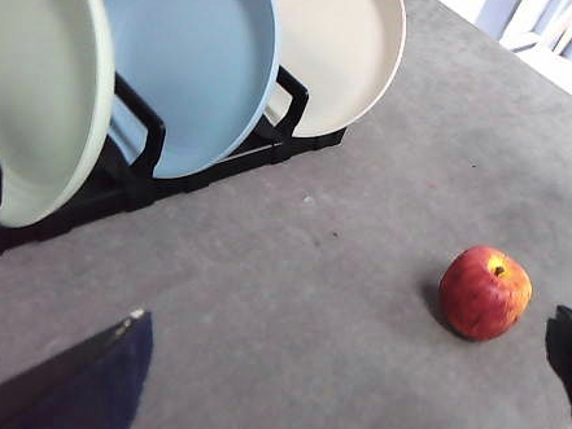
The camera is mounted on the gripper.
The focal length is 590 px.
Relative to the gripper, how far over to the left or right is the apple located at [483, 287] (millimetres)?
Right 103 millimetres.
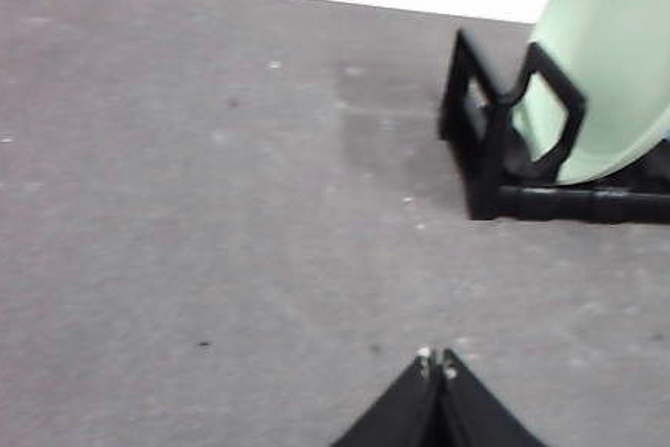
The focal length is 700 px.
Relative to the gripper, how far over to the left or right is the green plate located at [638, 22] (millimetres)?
Right 131 millimetres.
